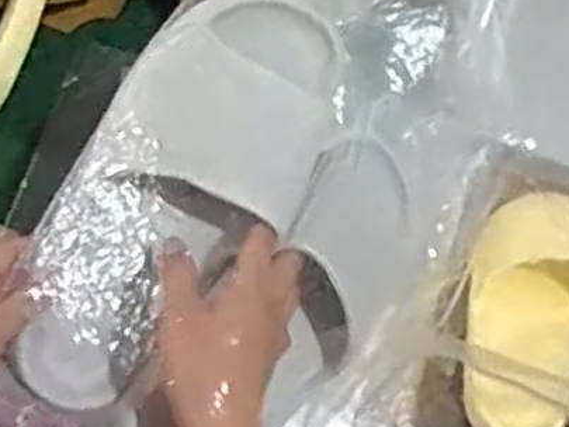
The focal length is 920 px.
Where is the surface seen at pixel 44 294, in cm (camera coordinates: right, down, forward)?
(-13.2, 4.5, 50.0)

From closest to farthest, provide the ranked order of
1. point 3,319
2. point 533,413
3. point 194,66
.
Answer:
point 3,319
point 194,66
point 533,413

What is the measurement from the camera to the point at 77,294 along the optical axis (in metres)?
0.499

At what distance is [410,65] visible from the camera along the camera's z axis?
78.6cm

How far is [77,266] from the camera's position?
50.5 centimetres

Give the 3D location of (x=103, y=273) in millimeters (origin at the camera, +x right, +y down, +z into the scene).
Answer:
(-100, 33, 501)

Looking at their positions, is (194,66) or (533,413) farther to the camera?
(533,413)

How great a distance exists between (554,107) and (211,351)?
464 mm

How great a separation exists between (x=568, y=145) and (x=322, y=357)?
1.163 feet

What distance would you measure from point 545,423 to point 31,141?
0.485m

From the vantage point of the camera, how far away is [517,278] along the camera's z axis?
722 millimetres

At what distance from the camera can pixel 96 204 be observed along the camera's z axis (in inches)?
20.28

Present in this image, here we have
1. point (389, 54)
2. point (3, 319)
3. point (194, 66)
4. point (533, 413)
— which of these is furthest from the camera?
point (389, 54)

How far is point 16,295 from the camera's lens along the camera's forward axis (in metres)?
0.501

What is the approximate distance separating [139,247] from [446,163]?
0.349m

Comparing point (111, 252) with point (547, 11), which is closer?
point (111, 252)

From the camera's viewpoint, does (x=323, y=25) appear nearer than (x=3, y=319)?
No

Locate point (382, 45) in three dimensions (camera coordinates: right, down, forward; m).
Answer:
(0.083, -0.143, 0.781)

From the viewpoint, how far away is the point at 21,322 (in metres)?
0.500

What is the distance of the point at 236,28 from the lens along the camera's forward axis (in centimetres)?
55.6

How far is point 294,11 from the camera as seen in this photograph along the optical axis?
1.871 ft

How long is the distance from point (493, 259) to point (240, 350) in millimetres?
311

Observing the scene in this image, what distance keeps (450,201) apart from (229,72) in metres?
0.275
